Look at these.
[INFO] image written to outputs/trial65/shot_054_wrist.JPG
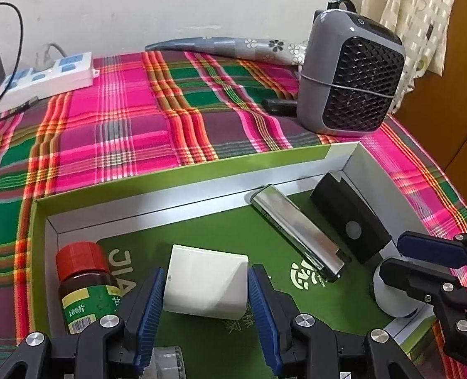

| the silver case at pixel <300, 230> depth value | 16 cm |
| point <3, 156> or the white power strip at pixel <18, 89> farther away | The white power strip at pixel <18, 89> |
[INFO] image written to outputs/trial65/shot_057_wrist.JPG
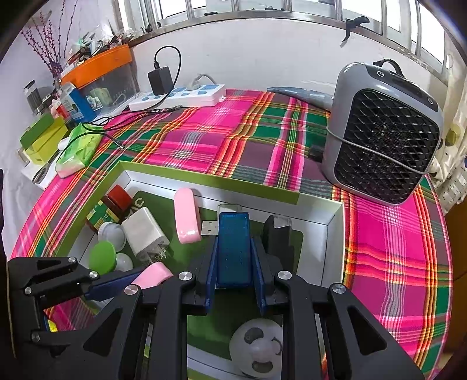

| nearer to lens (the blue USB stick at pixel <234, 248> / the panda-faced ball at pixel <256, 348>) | The panda-faced ball |
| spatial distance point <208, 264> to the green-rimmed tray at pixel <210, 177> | 8 cm |
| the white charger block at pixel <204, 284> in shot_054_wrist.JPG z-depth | 11 cm |
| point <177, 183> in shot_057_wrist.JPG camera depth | 17 cm |
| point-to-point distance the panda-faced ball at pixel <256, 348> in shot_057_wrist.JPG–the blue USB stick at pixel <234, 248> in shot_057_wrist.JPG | 7 cm |
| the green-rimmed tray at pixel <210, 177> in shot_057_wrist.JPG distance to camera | 15 cm |
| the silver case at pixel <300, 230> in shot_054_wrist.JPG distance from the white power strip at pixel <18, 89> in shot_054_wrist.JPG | 34 cm |
